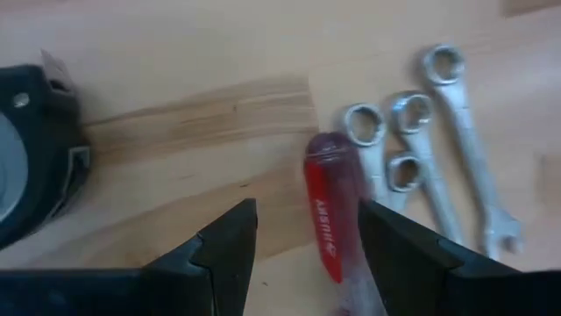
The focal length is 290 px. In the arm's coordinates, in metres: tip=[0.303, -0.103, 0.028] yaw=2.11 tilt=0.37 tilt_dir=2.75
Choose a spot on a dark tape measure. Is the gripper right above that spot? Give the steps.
Dark tape measure: at (32, 179)
Spot straight below the gripper: (282, 190)
Error right in the image ≈ -0.093 m
Error up in the image ≈ 0.015 m
Image right, in the arm's axes = (cos(yaw), sin(yaw)) = (cos(2.11), sin(2.11)) = (-0.513, 0.858)
Image up, in the arm's axes = (-sin(yaw), cos(yaw)) = (-0.858, -0.513)
Move = error right × image right + error up × image up = -0.093 × (-0.513, 0.858) + 0.015 × (-0.858, -0.513) = (0.035, -0.087) m
Goal = tip + move = (0.303, -0.103) + (0.035, -0.087) = (0.338, -0.190) m
Length of the move = √(0.035² + (-0.087)²) = 0.094 m
Lined up (within 0.02 m)? 0.094 ≥ 0.02, so no
